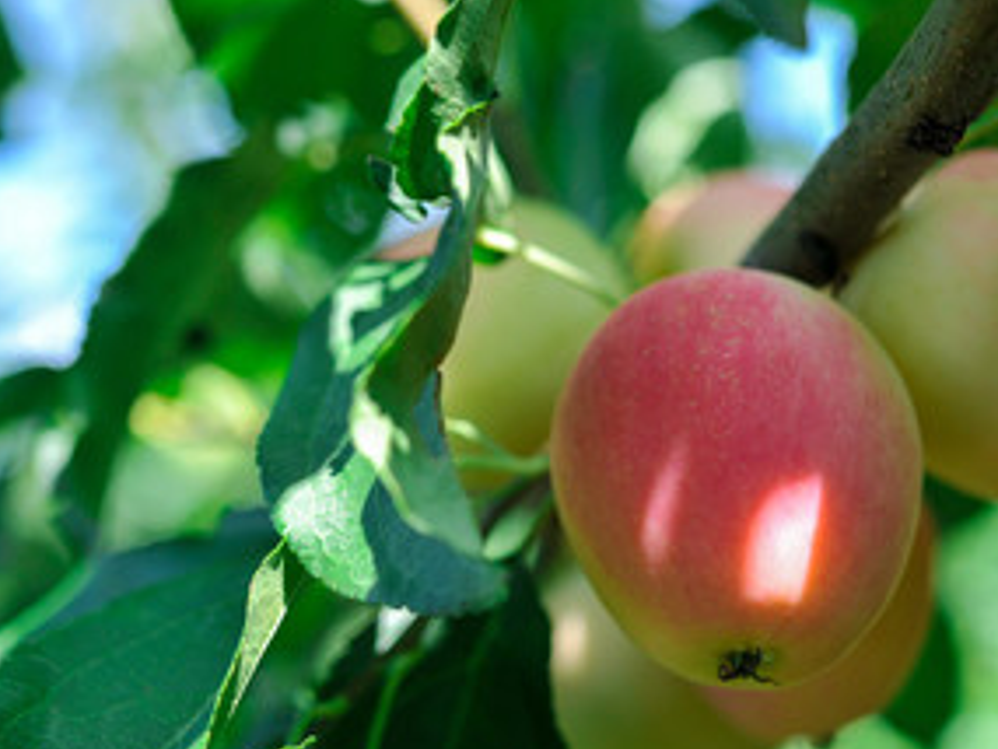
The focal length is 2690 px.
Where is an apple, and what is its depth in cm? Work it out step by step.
Location: (737, 474)
Edges: (695, 271), (782, 684)
Apparent span = sqrt((782 - 695)^2 + (684 - 271)^2) = 422 px
Real span: about 5.4 cm
Distance = focal length * real span / apparent span = 2690 * 5.4 / 422 = 34.4 cm
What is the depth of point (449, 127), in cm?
33.0
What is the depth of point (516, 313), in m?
0.397
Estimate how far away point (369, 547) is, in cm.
30.9
